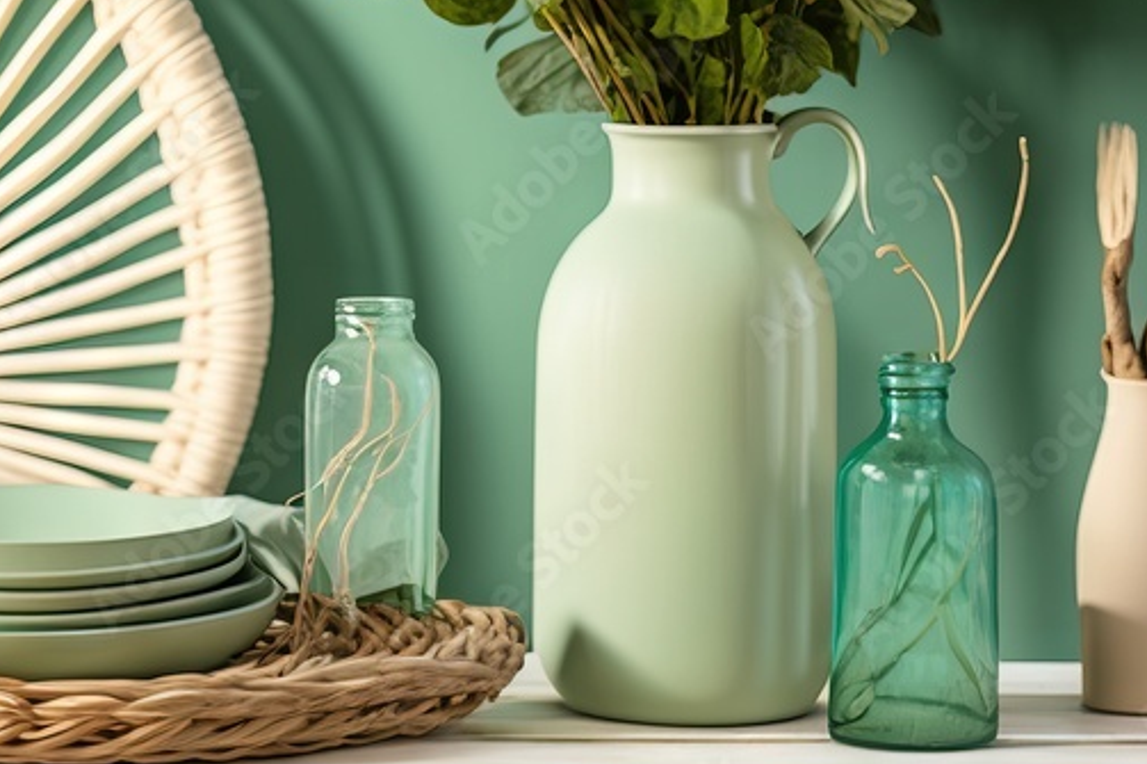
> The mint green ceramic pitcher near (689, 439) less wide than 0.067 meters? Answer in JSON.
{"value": false}
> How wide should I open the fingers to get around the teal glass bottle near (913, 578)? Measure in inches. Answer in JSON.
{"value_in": 3}
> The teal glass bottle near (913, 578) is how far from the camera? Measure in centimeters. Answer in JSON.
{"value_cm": 156}
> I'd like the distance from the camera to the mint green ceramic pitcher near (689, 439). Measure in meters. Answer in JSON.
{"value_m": 1.59}
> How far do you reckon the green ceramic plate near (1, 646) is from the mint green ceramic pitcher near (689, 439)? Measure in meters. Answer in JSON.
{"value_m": 0.35}
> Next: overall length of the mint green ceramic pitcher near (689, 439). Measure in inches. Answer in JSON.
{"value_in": 11}
